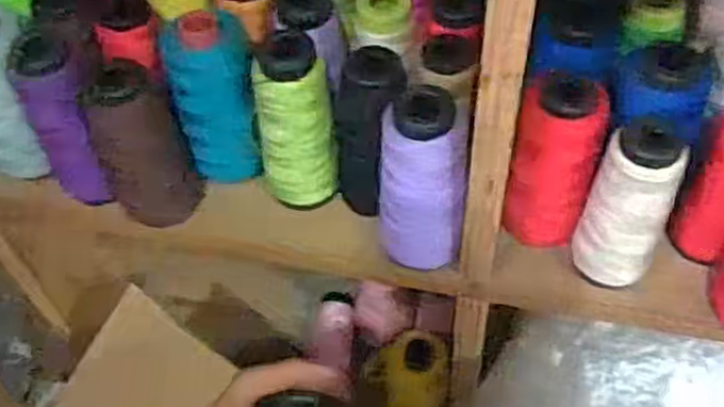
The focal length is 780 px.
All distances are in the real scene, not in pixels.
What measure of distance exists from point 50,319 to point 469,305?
332mm

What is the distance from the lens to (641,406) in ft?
1.708

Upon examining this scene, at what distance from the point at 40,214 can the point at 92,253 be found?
0.066m

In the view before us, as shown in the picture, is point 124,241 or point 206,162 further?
point 124,241

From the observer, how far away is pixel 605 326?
539 mm

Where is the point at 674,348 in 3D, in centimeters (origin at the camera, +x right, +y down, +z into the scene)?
(20.9, 9.7, 52.4)

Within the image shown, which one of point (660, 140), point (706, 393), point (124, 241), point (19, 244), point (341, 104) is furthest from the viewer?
point (124, 241)

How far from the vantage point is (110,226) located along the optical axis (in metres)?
0.676

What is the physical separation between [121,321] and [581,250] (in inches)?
12.22

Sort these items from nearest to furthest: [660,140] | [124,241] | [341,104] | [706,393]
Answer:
[660,140], [341,104], [706,393], [124,241]

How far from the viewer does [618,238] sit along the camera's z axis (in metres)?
0.418

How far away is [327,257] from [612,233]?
48.2 cm

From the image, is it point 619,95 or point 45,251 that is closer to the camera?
point 619,95

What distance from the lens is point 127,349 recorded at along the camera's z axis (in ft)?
1.780

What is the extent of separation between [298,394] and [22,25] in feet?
0.890

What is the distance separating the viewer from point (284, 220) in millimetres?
872

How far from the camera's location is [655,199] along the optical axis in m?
0.391

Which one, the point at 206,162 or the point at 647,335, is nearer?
the point at 206,162

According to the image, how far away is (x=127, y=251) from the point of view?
0.693 meters

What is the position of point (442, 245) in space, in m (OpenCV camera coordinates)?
(0.046, 0.024, 0.443)

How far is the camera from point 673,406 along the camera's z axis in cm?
51.6

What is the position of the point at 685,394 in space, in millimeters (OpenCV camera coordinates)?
(213, 126, 515)

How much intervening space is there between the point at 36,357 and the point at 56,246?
8.9 centimetres
